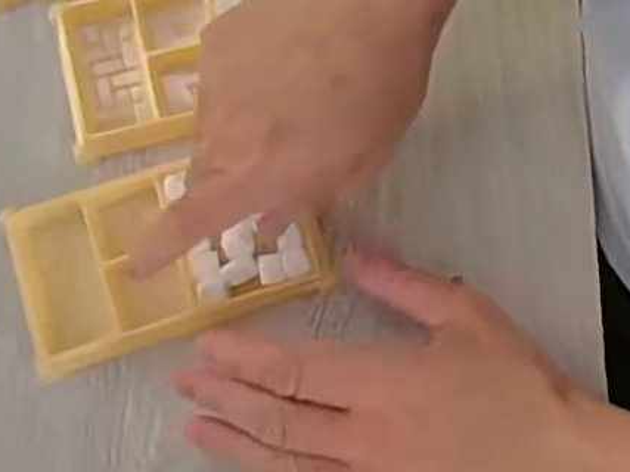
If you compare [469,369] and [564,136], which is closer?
[469,369]

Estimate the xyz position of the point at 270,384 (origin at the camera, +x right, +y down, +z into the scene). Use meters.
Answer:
(-0.017, 0.057, 0.341)

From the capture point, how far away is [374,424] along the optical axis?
324 millimetres

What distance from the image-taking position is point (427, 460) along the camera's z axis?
0.331 meters

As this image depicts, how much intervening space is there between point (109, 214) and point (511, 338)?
186mm

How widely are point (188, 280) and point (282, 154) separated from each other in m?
0.095

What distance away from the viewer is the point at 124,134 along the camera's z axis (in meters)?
0.407

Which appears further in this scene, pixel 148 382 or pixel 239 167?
pixel 148 382

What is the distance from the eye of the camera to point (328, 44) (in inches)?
12.76

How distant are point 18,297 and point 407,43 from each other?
0.218m

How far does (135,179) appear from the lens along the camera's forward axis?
0.405m

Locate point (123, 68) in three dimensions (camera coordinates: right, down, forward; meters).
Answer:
(-0.089, -0.078, 0.415)

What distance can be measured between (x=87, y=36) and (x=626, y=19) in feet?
0.797

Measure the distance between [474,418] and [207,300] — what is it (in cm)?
13.1

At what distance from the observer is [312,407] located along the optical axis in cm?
33.4

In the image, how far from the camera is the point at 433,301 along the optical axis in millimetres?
355

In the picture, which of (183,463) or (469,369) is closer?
(469,369)

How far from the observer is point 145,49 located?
41.6 cm

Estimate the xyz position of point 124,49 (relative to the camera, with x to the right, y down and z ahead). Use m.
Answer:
(-0.089, -0.088, 0.418)

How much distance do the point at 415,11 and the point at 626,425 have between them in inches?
6.92

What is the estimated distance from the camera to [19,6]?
1.420 ft
